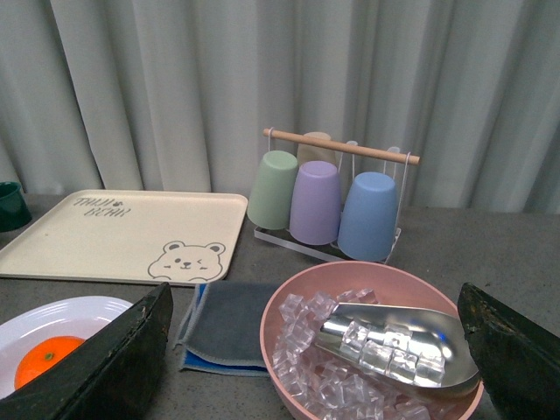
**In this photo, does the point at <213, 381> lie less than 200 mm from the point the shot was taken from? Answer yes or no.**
no

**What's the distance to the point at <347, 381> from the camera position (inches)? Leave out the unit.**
12.3

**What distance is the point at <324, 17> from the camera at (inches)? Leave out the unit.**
22.3

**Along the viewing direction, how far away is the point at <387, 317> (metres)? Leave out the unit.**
0.341

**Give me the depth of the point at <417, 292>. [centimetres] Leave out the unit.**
37.6

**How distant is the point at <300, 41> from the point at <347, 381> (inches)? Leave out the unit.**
21.2

